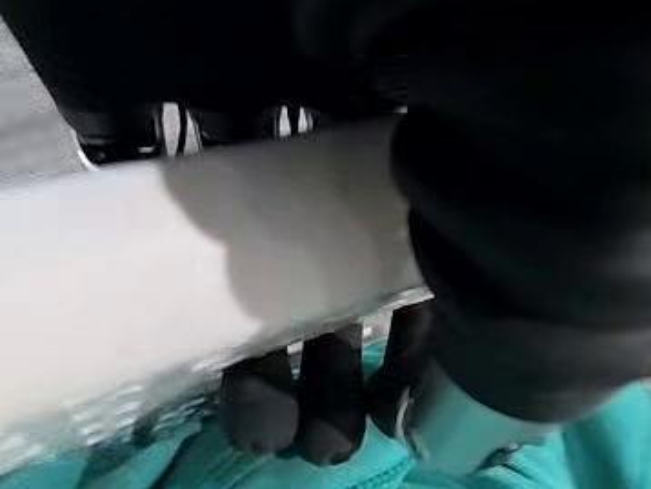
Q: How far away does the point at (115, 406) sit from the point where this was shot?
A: 89 mm
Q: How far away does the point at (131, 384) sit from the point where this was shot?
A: 81 mm
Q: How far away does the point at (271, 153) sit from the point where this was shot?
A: 88 mm
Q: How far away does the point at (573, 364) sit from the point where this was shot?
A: 68 mm
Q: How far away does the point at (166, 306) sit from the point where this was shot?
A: 78 mm
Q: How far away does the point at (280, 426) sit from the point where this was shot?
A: 110 mm
